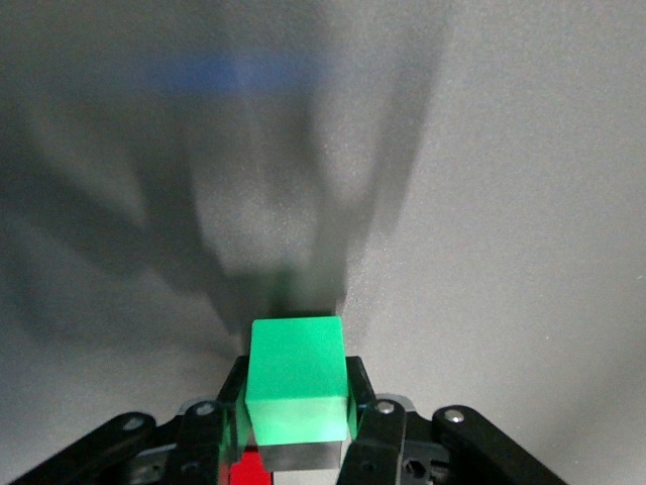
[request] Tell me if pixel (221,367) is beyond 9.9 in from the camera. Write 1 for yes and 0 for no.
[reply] 0
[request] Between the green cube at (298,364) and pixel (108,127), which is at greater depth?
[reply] green cube at (298,364)
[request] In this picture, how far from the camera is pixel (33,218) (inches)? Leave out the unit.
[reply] 5
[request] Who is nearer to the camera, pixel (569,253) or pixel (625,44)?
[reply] pixel (625,44)
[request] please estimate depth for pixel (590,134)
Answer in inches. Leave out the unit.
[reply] 5
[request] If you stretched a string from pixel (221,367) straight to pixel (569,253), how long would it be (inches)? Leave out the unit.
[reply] 6
